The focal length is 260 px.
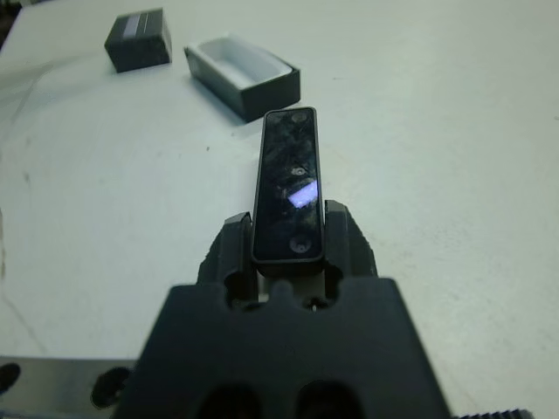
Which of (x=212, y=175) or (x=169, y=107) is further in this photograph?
(x=169, y=107)

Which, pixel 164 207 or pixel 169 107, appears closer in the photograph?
pixel 164 207

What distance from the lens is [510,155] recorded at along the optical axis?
0.157 m

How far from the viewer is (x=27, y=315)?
0.126 m

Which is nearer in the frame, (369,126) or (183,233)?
(183,233)

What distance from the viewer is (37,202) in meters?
0.172

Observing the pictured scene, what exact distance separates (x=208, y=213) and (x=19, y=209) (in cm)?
13.7

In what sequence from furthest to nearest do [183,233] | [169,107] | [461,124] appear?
[169,107] → [461,124] → [183,233]

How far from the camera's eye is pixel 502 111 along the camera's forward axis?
0.592 ft

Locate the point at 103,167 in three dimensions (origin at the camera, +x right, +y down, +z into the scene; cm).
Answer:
(-13.4, -4.1, 18.7)

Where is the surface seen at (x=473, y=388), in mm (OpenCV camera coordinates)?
(69, 61, 95)

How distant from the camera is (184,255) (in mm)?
137

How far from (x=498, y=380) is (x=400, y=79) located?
0.212 metres

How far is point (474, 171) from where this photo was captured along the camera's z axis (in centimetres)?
15.2

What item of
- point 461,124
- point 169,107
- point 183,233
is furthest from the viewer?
point 169,107

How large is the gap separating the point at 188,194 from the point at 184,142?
53mm

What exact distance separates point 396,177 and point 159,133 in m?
0.177

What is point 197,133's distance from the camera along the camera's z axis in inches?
7.73

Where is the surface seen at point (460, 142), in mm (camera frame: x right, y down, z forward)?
(110, -52, 166)

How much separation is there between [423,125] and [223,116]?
14.8 centimetres

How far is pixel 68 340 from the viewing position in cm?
11.7

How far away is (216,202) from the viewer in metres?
0.155

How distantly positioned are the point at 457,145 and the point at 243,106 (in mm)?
147
